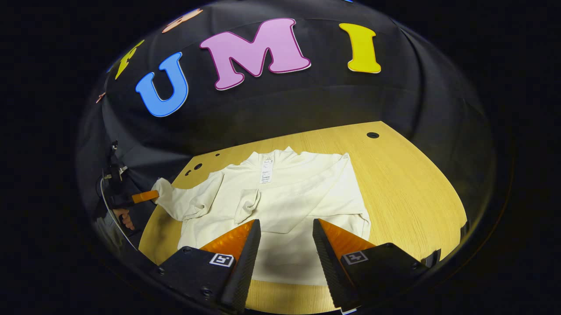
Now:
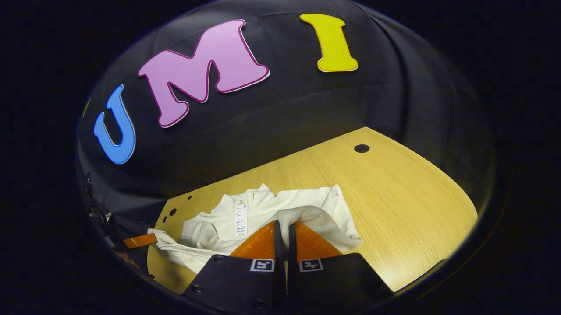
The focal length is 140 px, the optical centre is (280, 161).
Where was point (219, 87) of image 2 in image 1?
[271, 68]
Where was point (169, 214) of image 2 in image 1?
[193, 168]
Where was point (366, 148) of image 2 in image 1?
[376, 135]
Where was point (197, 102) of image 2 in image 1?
[251, 75]
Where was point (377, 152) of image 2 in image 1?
[385, 140]
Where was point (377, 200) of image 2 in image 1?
[375, 169]
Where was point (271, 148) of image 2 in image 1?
[300, 121]
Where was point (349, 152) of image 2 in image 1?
[362, 136]
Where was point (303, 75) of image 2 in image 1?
[336, 70]
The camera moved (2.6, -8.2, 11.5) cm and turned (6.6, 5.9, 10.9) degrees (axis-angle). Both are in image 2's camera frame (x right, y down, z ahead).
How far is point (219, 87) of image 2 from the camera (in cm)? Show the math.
Match in image 1: (271, 68)
Lens distortion: too large to triangulate
Depth by eye: about 30.8 cm
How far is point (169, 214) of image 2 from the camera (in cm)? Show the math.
Match in image 1: (193, 168)
Lens distortion: too large to triangulate
Depth by eye: about 45.9 cm
